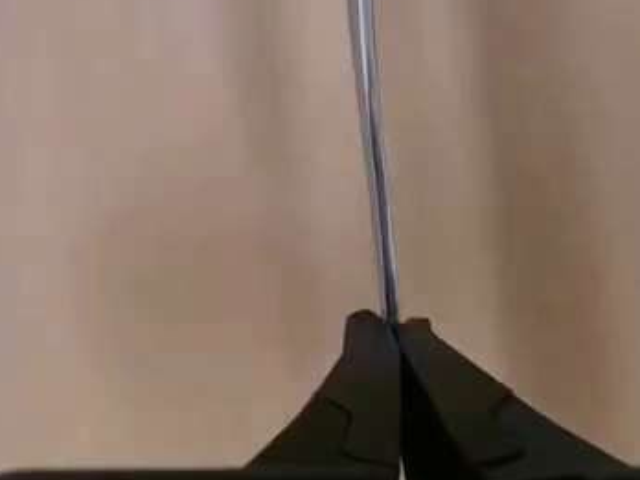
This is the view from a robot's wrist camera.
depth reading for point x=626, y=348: 12.2 centimetres.
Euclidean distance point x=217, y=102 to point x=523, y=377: 8.6 centimetres.
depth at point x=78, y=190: 12.8 centimetres.
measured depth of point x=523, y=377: 12.5 centimetres.
